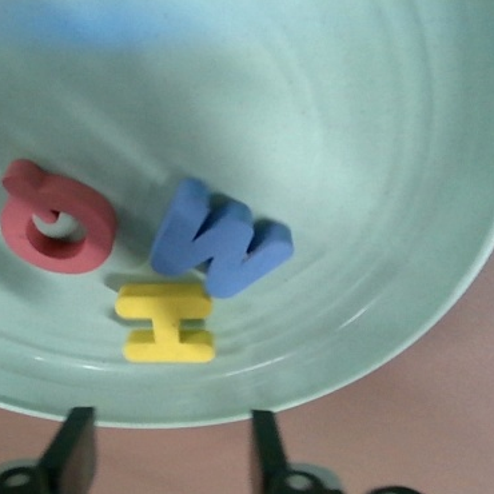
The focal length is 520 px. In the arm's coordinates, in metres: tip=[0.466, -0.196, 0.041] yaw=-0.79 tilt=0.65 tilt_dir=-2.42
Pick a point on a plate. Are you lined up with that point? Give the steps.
Plate: pixel (338, 78)
Going straight down, the gripper lands at: (179, 365)
Gap right in the image: about 0.043 m
Gap up in the image: about 0.104 m
Image right, in the arm's axes = (cos(yaw), sin(yaw)) = (cos(-0.79), sin(-0.79)) = (0.704, -0.710)
Image up, in the arm's axes = (-sin(yaw), cos(yaw)) = (0.710, 0.704)
Move = gap right * image right + gap up * image up = 0.043 * (0.704, -0.710) + 0.104 * (0.710, 0.704) = (0.104, 0.043) m
Goal = tip + move = (0.466, -0.196) + (0.104, 0.043) = (0.570, -0.153) m
Length of the move = sqrt(0.104^2 + 0.043^2) = 0.113 m
Lined up (within 0.02 m)? 0.113 >= 0.02, so no
